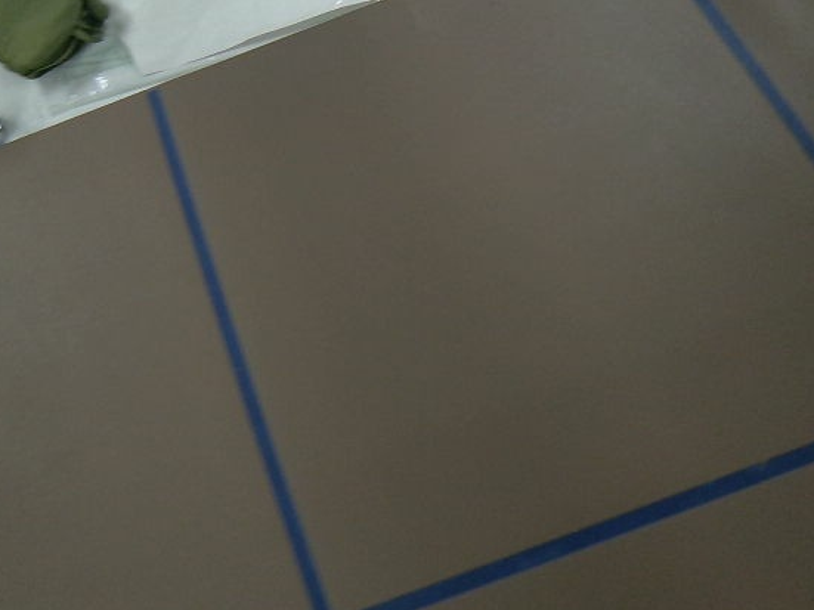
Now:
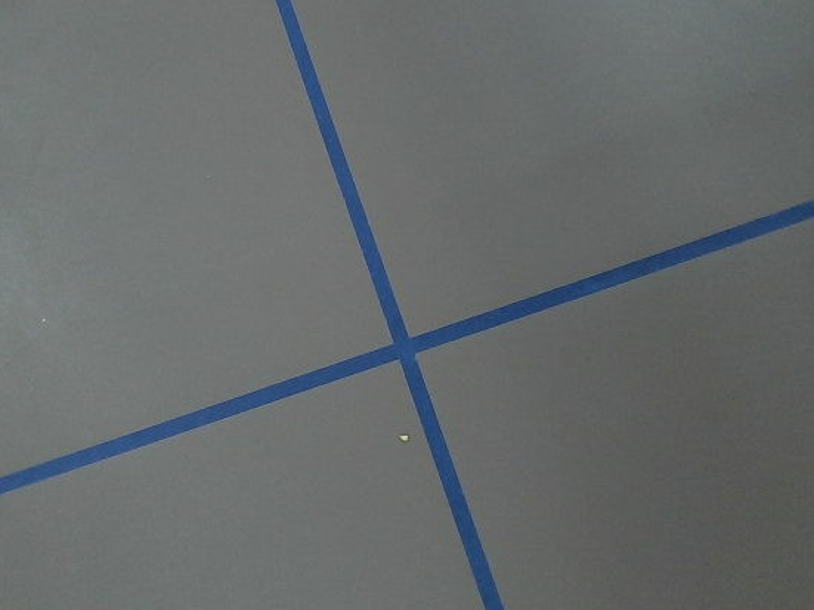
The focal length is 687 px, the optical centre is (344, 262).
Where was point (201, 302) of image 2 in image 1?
[106, 579]
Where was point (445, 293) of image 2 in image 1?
[362, 572]
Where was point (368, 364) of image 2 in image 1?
out of view
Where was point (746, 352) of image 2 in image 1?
out of view
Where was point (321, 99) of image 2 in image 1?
[237, 350]
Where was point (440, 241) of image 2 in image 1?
[358, 511]
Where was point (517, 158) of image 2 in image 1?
[436, 418]
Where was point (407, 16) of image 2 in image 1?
[324, 262]
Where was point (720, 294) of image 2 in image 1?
[652, 578]
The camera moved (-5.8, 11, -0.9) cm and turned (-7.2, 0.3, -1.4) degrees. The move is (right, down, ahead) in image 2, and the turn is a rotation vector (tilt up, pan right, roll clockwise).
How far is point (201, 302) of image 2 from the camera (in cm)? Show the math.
In image 1: (106, 579)
Lens distortion: small
Without the rotation = (106, 579) rotated by (7.2, -0.3, 1.4) degrees = (107, 474)
Shift in y = 474 − 302 = 172 px
Pixels from centre = 474 − 262 = 212 px
Depth = (focal length × move down − pixels from centre × move ahead) ÷ shift = (687 × 11 − 212 × (-0.9)) ÷ 172 = (7557 − (-190.8)) ÷ 172 = 7747.8 ÷ 172 = 45.0 cm
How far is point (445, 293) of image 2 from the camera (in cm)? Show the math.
In image 1: (362, 572)
Lens distortion: small
Without the rotation = (362, 572) rotated by (7.2, -0.3, 1.4) degrees = (351, 473)
Shift in y = 473 − 293 = 180 px
Pixels from centre = 473 − 262 = 211 px
Depth = (focal length × move down − pixels from centre × move ahead) ÷ shift = (687 × 11 − 211 × (-0.9)) ÷ 180 = (7557 − (-189.9)) ÷ 180 = 7746.9 ÷ 180 = 43.0 cm
